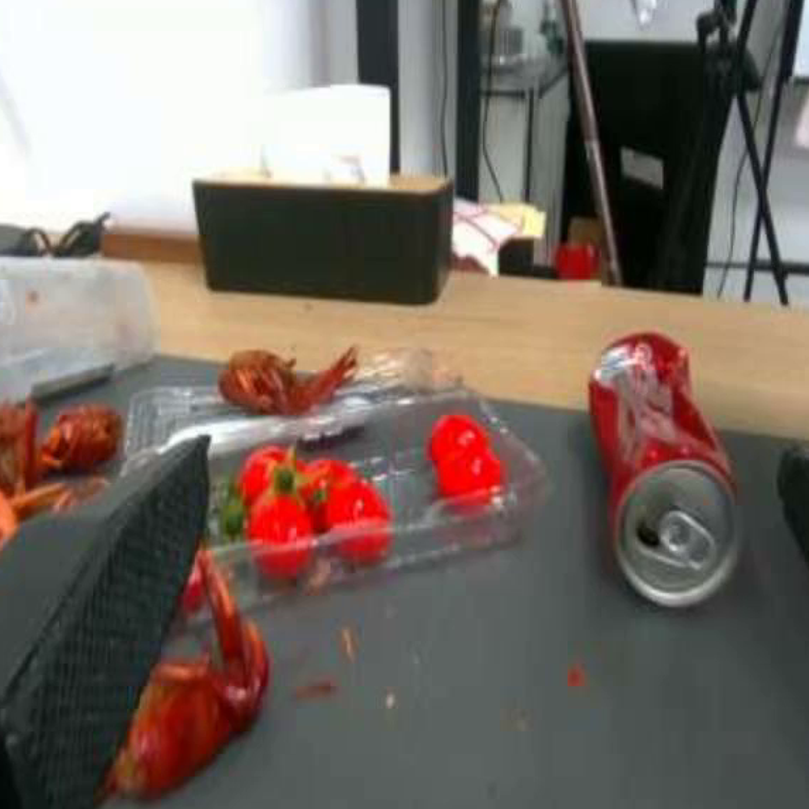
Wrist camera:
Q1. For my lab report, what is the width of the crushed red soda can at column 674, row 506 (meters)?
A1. I'd say 0.050 meters.

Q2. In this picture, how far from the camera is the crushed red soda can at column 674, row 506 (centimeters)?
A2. 30.0 centimeters or so.

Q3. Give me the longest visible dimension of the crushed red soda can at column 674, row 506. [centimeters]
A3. Around 14.1 centimeters long.

